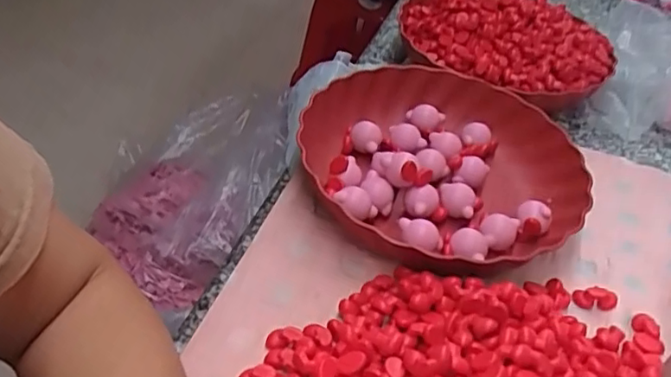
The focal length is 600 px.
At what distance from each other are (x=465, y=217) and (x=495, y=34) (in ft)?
0.894

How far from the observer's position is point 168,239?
3.806 feet

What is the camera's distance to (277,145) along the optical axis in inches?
51.28

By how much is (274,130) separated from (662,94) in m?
0.882

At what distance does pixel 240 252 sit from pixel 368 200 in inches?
4.29

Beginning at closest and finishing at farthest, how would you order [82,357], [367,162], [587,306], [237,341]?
[82,357] → [237,341] → [587,306] → [367,162]

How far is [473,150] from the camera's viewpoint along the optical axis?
1.798 ft

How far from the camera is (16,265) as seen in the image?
0.297m

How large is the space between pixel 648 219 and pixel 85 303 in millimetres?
472

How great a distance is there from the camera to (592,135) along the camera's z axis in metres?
0.629

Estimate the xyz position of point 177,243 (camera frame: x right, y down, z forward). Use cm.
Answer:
(-30.2, 10.5, 114.2)

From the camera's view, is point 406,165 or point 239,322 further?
point 406,165

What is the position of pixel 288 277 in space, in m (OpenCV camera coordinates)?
(-0.036, 0.068, 0.456)

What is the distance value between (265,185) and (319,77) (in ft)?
2.050

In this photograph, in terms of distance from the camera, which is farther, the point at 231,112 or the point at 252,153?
the point at 231,112

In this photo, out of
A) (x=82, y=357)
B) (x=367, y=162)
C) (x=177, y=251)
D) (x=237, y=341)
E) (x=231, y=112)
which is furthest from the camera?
(x=231, y=112)

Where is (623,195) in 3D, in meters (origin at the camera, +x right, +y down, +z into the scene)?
(0.273, 0.007, 0.564)

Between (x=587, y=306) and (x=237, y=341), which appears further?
(x=587, y=306)

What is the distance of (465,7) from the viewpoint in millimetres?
694

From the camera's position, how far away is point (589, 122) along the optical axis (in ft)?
2.107

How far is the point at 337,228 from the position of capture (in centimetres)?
48.5

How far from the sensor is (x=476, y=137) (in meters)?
0.574
